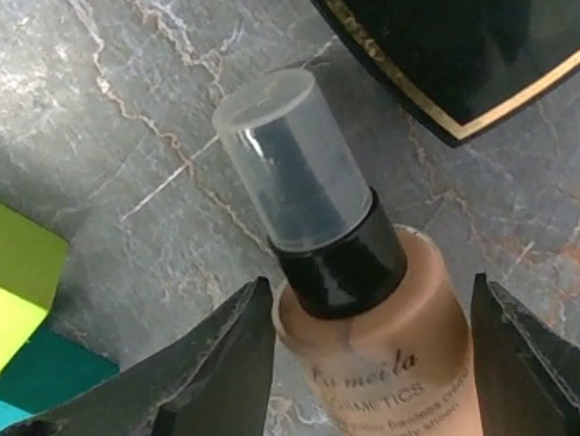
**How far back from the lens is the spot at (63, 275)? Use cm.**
Close to 15.6 cm.

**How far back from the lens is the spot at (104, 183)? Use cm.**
Close to 14.6 cm.

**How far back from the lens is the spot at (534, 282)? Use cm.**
Close to 17.2 cm.

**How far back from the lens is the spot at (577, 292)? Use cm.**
Close to 17.5 cm.

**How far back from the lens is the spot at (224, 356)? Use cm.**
Close to 10.5 cm.

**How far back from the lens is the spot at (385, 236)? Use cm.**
Close to 12.8 cm.

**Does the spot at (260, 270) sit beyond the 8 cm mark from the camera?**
yes

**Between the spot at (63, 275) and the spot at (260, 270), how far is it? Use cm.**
The distance is about 4.1 cm.

